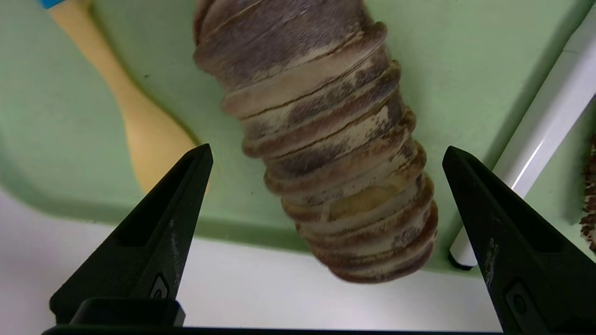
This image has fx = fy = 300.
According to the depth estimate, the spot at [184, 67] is 14.0 cm from the camera.
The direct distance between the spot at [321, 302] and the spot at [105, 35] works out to 19.5 cm.
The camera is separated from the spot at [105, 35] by 13.8 cm.
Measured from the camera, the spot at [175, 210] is 8.9 cm away.
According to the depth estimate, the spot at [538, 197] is 16.1 cm from the camera.
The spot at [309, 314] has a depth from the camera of 21.0 cm.
